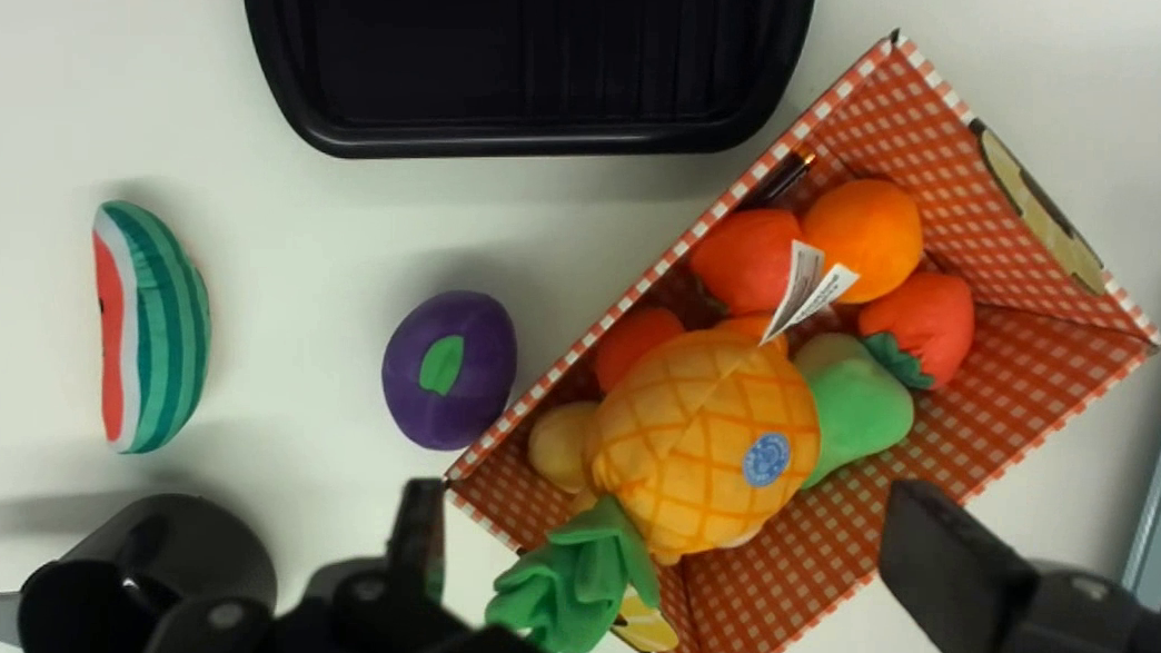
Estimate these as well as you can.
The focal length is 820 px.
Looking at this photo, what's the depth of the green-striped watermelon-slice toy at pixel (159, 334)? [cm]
40.4 centimeters
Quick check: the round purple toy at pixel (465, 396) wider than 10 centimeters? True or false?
false
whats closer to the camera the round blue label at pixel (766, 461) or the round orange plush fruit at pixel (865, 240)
the round blue label
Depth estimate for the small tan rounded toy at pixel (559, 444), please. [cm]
40.2 centimeters
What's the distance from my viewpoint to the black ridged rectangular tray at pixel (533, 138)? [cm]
38.8 centimeters
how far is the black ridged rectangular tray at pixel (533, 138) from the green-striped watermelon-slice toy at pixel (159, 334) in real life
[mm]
207 millimeters
